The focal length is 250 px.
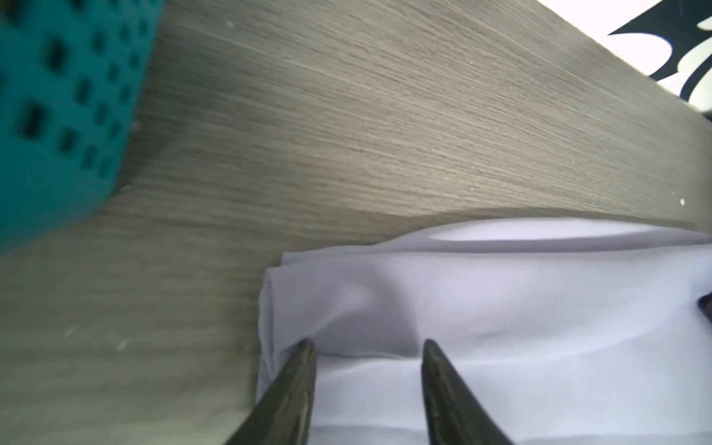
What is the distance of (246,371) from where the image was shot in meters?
0.10

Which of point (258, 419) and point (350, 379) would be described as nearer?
point (258, 419)

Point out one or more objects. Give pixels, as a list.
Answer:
- lavender skirt [503, 309]

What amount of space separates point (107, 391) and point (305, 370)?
0.220 ft

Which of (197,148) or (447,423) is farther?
(197,148)

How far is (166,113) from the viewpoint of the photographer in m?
0.10

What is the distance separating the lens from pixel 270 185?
0.11 metres

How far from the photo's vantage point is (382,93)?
0.13m

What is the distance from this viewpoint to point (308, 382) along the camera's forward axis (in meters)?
0.09

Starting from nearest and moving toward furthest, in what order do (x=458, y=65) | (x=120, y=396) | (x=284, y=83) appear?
1. (x=120, y=396)
2. (x=284, y=83)
3. (x=458, y=65)

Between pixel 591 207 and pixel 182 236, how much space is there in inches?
10.45

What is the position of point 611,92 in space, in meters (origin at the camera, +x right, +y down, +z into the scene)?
(0.229, -0.109, 0.213)

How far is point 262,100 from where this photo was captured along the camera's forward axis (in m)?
0.11

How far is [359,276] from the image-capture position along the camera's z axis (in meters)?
0.11

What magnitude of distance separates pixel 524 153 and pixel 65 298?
0.23 m

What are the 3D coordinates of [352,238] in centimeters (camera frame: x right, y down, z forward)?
(-0.1, 0.7, 12.1)

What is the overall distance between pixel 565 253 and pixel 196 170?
0.677 ft

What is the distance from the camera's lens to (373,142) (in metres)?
0.13
